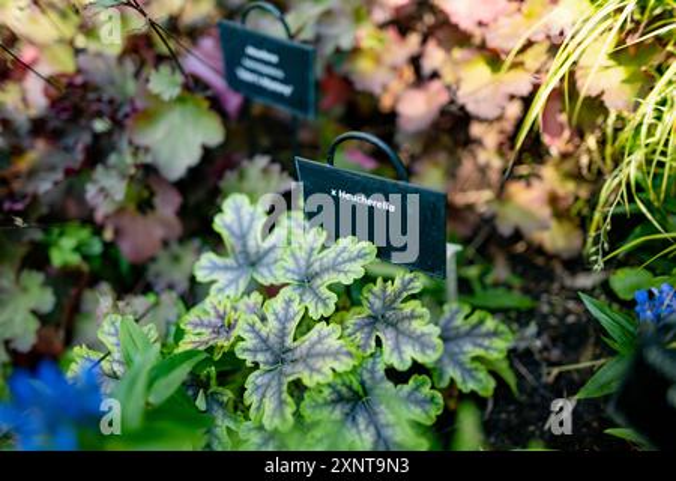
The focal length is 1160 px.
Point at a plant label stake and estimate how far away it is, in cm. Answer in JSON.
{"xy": [377, 209], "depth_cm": 75.5}
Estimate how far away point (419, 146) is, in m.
0.965
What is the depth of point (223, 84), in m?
0.975
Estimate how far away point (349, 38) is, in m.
0.957
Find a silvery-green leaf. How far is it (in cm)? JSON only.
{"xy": [376, 406], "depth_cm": 69.6}
